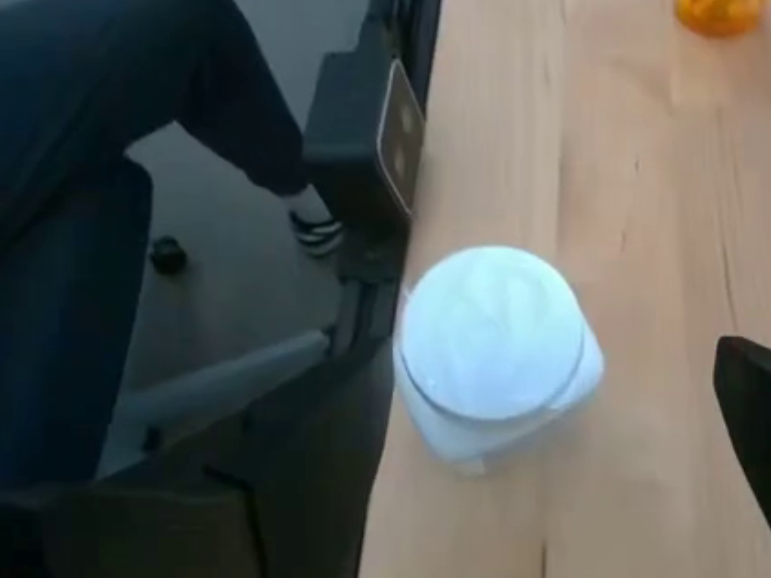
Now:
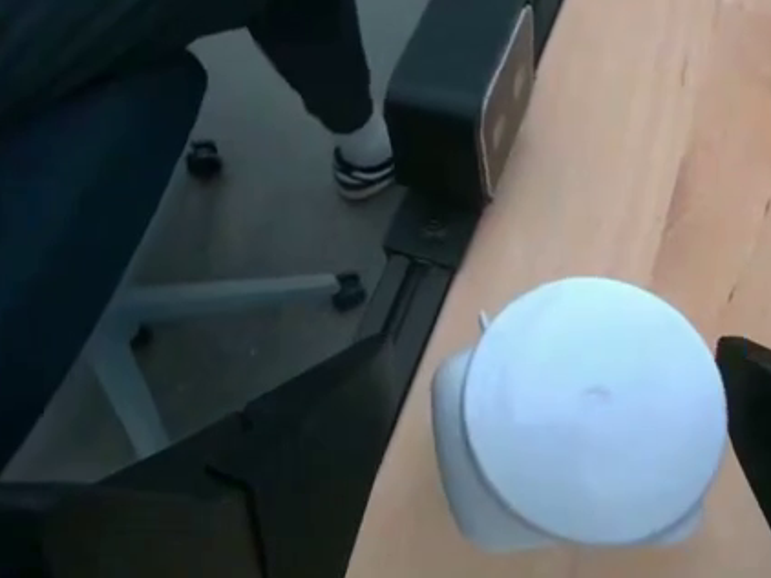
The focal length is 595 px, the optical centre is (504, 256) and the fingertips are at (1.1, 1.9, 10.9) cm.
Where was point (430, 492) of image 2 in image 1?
[420, 455]
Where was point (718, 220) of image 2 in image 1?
[600, 184]
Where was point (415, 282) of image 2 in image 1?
[371, 299]
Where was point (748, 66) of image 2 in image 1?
[597, 53]
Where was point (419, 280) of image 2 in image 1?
[373, 297]
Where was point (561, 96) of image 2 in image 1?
[451, 116]
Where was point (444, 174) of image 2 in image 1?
[380, 208]
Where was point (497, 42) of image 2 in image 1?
[378, 95]
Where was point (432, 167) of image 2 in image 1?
[363, 205]
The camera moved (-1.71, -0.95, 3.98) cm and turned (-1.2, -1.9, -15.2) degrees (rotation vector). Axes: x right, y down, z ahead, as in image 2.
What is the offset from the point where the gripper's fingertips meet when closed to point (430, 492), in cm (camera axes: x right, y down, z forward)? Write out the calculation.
Same point in image 1: (420, 455)
Lens distortion: small
Without the rotation = (420, 455) rotated by (1.2, 1.9, 15.2) degrees = (393, 414)
Parallax in y = 414 - 492 = -78 px
Pixels from centre = 414 - 256 = 158 px
Depth = (focal length * move down - pixels from centre * move ahead) / parallax = (595 * (-0.95) - 158 * 3.98) / (-78) = (-565.25 - 628.84) / (-78) = -1194.09 / (-78) = 15.3 cm
Right of the camera = (x - centre x) * depth / focal length = (430 - 504) * 15.3 / 595 = -1.9 cm
Down from the camera = (y - centre y) * depth / focal length = (492 - 256) * 15.3 / 595 = 6.1 cm
From the fingertips = (right, down, depth) - fingertips = (-1.9, 6.1, 15.3) - (1.1, 1.9, 10.9) = (-3.0, 4.2, 4.4) cm
Between the fingers? no
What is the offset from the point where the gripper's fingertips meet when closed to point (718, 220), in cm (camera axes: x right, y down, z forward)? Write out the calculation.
Same point in image 1: (600, 184)
Lens distortion: small
Without the rotation = (600, 184) rotated by (1.2, 1.9, 15.2) degrees = (638, 202)
Parallax in x = 638 - 718 = -80 px
Pixels from centre = 638 - 504 = 134 px
Depth = (focal length * move right - pixels from centre * move ahead) / parallax = (595 * (-1.71) - 134 * 3.98) / (-80) = (-1017.45 - 533.32) / (-80) = -1550.77 / (-80) = 19.4 cm
Right of the camera = (x - centre x) * depth / focal length = (718 - 504) * 19.4 / 595 = 7.0 cm
Down from the camera = (y - centre y) * depth / focal length = (220 - 256) * 19.4 / 595 = -1.2 cm
From the fingertips = (right, down, depth) - fingertips = (7.0, -1.2, 19.4) - (1.1, 1.9, 10.9) = (5.9, -3.1, 8.5) cm
Between the fingers? no
